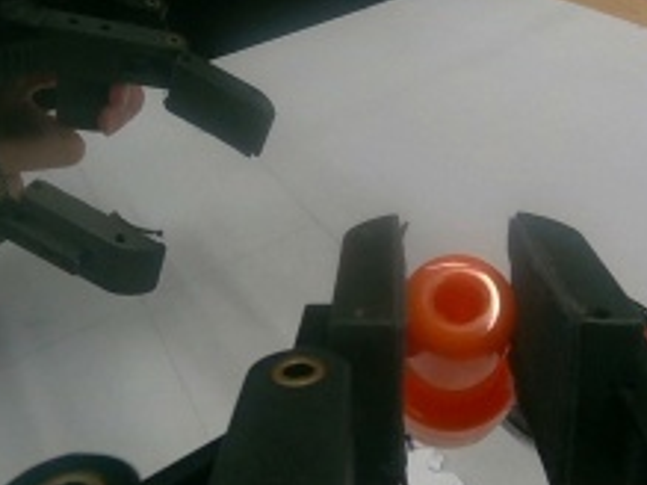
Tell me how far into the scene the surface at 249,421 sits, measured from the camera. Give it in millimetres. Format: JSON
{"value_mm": 63}

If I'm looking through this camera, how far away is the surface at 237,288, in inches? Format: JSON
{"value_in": 12.1}

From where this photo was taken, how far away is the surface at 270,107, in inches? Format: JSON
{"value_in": 9.4}

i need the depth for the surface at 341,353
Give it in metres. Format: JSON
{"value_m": 0.075}

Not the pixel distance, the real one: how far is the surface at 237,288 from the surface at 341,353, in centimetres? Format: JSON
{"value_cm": 23.5}

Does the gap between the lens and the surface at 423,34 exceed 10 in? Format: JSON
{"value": true}

